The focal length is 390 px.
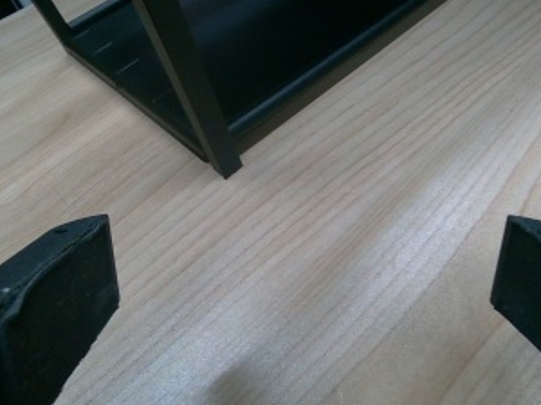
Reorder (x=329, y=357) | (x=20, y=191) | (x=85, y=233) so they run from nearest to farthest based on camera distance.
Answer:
(x=85, y=233) → (x=329, y=357) → (x=20, y=191)

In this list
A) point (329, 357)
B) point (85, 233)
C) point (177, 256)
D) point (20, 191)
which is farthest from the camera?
point (20, 191)

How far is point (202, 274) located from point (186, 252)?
17mm

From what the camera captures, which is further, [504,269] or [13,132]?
[13,132]

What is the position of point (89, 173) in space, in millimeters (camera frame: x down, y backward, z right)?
(-19, -253, -119)

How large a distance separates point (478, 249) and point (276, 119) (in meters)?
0.129

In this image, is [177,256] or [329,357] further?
[177,256]

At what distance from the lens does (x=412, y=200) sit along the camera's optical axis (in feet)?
0.616

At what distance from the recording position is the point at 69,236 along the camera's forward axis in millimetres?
82

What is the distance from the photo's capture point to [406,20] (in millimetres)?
270

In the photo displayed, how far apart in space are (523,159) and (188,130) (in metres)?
0.179

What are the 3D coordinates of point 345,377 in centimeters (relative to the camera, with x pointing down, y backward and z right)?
(6.5, -14.5, 2.8)

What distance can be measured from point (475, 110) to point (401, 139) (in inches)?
1.72

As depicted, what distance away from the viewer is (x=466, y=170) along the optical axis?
192 mm

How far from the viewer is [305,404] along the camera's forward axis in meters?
0.142

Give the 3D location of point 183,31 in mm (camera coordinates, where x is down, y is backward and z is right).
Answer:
(-76, -173, -39)

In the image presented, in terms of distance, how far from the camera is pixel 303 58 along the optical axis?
0.258m

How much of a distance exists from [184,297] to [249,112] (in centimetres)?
11.1

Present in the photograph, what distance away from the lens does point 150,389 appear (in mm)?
156

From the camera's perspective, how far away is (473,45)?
0.247 meters

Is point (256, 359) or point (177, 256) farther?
point (177, 256)

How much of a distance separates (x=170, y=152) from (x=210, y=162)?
3.2cm

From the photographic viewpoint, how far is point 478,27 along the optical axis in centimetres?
25.8
